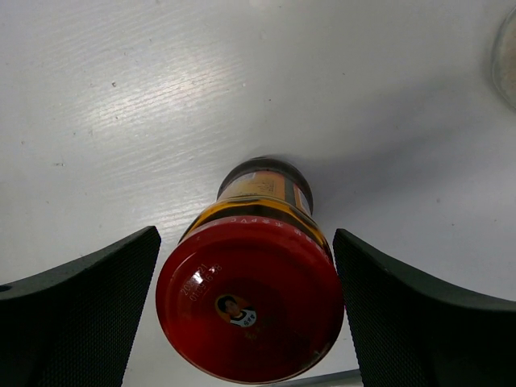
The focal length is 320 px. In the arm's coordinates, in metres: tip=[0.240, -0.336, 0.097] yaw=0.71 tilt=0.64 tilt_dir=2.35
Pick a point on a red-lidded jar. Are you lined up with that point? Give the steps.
Red-lidded jar: at (250, 310)
Spot straight below the gripper: (244, 232)
Offset right in the image ~ 0.007 m
Offset up in the image ~ -0.007 m
Image right, in the arm's axes = (cos(yaw), sin(yaw)) = (cos(0.71), sin(0.71)) = (0.758, 0.652)
Image up, in the arm's axes = (-sin(yaw), cos(yaw)) = (-0.652, 0.758)
Move = offset right * image right + offset up * image up = 0.007 * (0.758, 0.652) + (-0.007) * (-0.652, 0.758) = (0.010, -0.001) m
New position = tip + move = (0.240, -0.336) + (0.010, -0.001) = (0.250, -0.337) m
Length of the move = sqrt(0.010**2 + (-0.001)**2) = 0.010 m
Lined up (within 0.02 m)? 0.010 < 0.02, so yes
